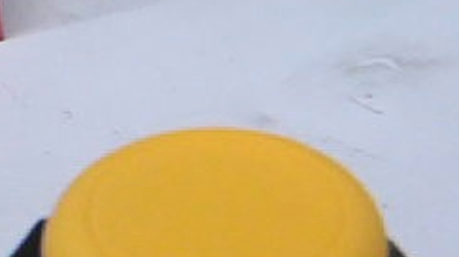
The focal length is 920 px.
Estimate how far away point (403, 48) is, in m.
0.280
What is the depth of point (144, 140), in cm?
11.6
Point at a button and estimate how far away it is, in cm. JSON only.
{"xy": [206, 250], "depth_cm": 9.8}
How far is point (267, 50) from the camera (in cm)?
28.3
